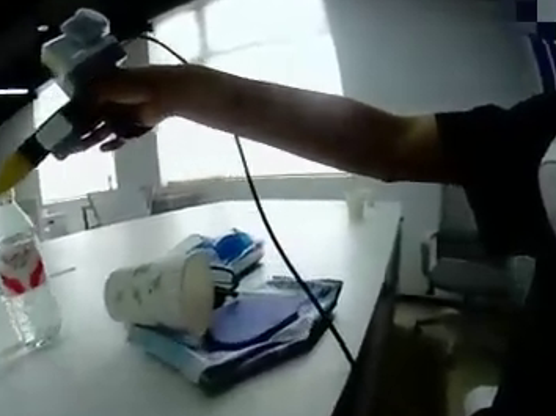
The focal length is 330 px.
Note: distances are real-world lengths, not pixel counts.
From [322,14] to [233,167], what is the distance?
1.553m

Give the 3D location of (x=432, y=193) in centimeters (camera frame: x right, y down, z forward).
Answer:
(111.1, -14.8, 221.1)

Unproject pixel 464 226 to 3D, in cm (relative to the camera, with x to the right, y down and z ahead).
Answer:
(116.7, 5.1, 184.6)

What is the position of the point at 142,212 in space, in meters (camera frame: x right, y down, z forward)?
(-0.910, 0.014, 2.129)

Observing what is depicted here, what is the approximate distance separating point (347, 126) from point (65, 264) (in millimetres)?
657

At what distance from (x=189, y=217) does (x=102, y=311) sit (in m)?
0.975

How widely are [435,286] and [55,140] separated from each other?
1.865m

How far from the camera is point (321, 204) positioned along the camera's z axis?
1.583 metres

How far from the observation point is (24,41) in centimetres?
275.8

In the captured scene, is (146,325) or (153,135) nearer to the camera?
(146,325)

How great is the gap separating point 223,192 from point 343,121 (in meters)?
2.647

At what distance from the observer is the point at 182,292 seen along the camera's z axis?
23.8 cm

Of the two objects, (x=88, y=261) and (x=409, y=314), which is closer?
(x=88, y=261)

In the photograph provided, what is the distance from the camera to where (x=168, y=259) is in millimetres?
280

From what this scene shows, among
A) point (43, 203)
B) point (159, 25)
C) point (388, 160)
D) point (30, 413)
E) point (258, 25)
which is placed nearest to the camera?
point (30, 413)

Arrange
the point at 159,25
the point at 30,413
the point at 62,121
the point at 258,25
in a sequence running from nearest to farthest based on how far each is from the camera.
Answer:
the point at 30,413, the point at 62,121, the point at 258,25, the point at 159,25

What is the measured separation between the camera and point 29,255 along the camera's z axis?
0.834ft

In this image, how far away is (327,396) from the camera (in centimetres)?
20.6

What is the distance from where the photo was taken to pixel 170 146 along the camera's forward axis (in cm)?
312.7

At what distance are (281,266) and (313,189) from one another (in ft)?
6.851

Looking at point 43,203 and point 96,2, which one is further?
point 43,203

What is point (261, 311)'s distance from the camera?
33.1cm

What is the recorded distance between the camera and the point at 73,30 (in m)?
0.242
